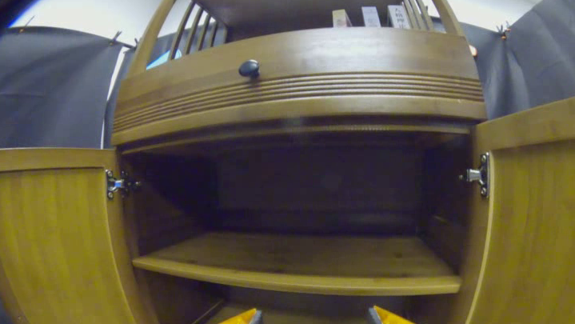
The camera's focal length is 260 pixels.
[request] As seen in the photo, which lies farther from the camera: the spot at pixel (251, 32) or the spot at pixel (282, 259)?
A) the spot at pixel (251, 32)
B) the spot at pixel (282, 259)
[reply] A) the spot at pixel (251, 32)
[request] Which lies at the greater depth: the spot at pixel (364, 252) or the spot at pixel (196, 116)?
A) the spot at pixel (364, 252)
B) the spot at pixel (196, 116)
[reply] A) the spot at pixel (364, 252)
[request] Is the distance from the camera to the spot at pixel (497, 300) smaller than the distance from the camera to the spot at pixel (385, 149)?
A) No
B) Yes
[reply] B) Yes
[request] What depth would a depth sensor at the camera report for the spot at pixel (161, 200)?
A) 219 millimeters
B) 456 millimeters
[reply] B) 456 millimeters
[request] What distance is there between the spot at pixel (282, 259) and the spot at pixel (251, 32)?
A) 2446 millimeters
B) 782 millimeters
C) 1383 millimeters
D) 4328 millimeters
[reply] B) 782 millimeters
